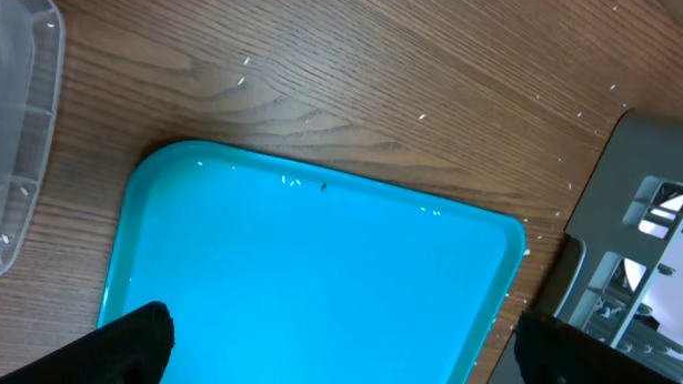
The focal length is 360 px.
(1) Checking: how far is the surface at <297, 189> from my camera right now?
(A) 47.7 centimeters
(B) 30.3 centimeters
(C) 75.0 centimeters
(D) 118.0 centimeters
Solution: B
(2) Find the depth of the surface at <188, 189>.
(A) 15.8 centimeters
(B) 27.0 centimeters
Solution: B
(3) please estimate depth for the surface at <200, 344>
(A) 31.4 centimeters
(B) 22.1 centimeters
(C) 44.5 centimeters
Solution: A
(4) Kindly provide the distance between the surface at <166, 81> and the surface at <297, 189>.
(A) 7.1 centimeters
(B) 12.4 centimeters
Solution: B
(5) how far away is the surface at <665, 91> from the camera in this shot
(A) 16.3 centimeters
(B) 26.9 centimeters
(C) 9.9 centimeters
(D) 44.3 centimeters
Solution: D
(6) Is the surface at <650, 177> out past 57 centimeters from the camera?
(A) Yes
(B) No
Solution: B
